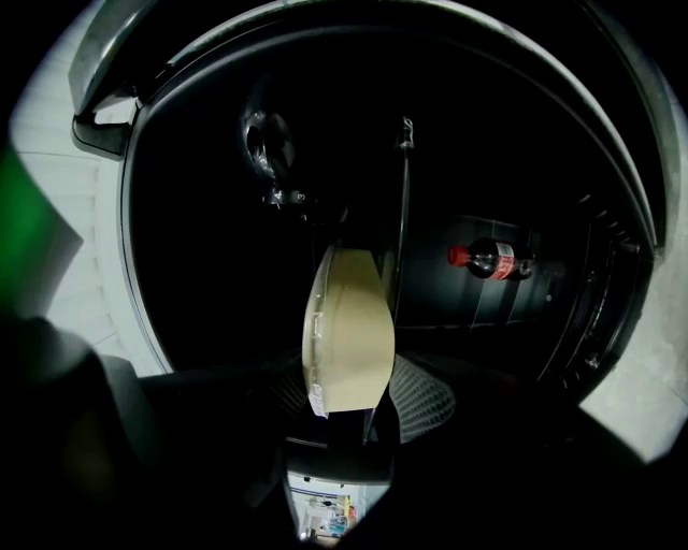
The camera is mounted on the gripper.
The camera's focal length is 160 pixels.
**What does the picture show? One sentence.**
A wide-angle view from a gripper shows a beige box-like item between its fingers, with a red-capped bottle of dark drink lying in a black space beyond.

**Give the depth of point <464, 293> relative to the camera. Use inches.**
That's 13 inches.

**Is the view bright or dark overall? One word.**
Dark

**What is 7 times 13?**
7 times 13 is 91.

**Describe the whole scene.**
The camera looks into a dark, black-surfaced space with pale areas around its outside edges. A beige box-like item is in front of the gripper's textured fingers, and a bottle with a red cap and red label lies on its side to the right. A shiny black object is at the upper left, and there is a patch of green at the left edge.

